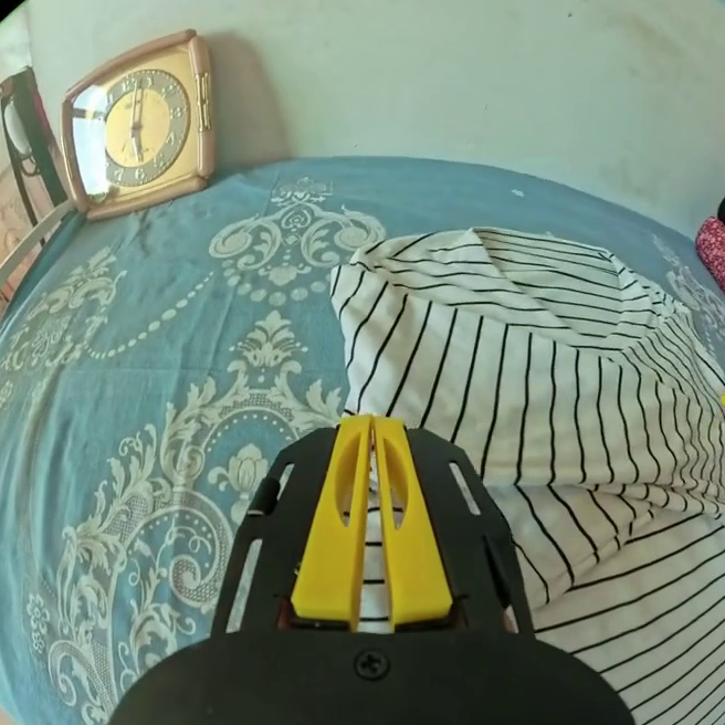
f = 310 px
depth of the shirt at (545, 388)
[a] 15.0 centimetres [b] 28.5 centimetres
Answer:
b
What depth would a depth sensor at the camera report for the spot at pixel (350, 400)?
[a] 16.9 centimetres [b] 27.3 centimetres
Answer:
b
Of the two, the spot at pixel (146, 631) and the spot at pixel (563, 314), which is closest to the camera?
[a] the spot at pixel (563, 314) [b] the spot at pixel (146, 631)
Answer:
b
